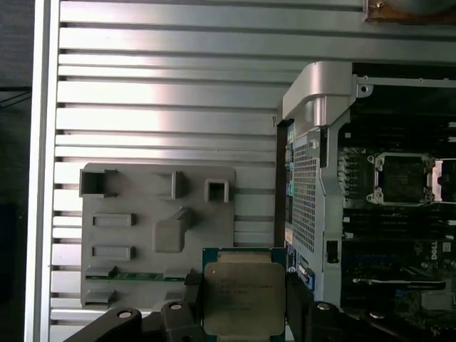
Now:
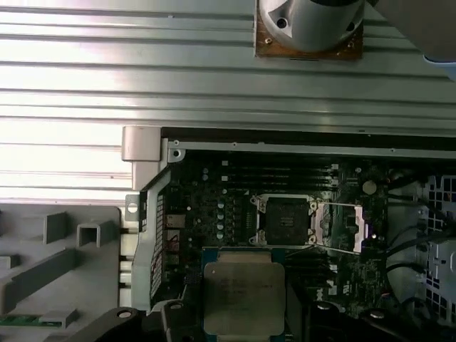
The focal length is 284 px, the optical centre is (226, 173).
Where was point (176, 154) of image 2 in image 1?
[363, 89]
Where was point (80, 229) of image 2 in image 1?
[208, 184]
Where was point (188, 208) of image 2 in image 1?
hidden
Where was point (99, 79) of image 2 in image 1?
[213, 41]
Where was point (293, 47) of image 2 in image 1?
[408, 9]
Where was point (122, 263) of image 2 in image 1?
[236, 223]
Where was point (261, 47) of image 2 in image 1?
[372, 11]
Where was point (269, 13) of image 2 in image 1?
out of view
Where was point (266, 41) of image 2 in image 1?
[378, 5]
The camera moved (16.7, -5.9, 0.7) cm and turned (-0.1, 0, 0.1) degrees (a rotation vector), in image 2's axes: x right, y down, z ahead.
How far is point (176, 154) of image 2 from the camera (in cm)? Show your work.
In image 1: (363, 89)
Lens distortion: small
Corrected for the turn = (363, 89) rotated by (0.1, 0, -0.1) degrees = (363, 88)
Shift in x = 363 − 176 = 187 px
Pixels from centre = 363 − 226 = 137 px
Depth = (focal length × move right − pixels from centre × move ahead) ÷ shift = (284 × 16.7 − 137 × 0.7) ÷ 187 = (4742.8 − 95.9) ÷ 187 = 4646.9 ÷ 187 = 24.8 cm
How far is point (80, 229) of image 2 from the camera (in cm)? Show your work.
In image 1: (208, 184)
Lens distortion: small
Corrected for the turn = (208, 184) rotated by (0.1, 0, -0.1) degrees = (208, 184)
Shift in x = 208 − 80 = 128 px
Pixels from centre = 208 − 226 = -18 px
Depth = (focal length × move right − pixels from centre × move ahead) ÷ shift = (284 × 16.7 − (-18) × 0.7) ÷ 128 = (4742.8 − (-12.6)) ÷ 128 = 4755.4 ÷ 128 = 37.2 cm
